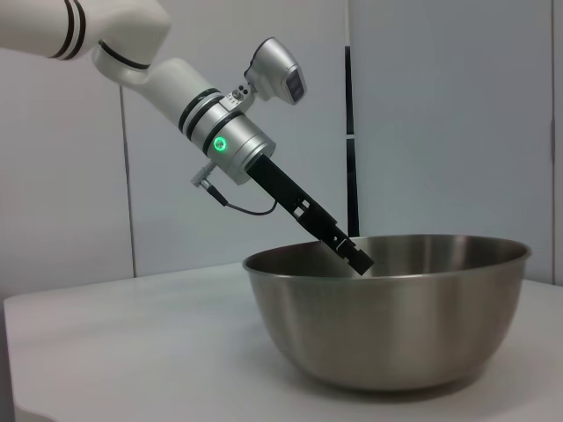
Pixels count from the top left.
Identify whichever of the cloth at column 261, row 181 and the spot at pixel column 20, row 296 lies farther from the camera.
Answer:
No cloth in view, so I can't say.
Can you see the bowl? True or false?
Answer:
True
